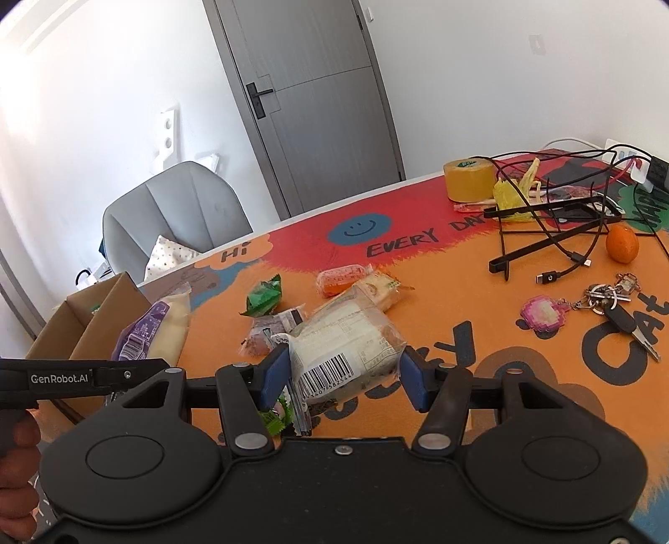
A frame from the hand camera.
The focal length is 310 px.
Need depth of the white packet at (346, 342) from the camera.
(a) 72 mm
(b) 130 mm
(b)

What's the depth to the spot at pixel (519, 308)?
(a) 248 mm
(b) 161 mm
(a)

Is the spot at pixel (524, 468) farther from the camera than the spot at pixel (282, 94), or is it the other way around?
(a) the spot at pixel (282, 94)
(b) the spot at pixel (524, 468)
(a)

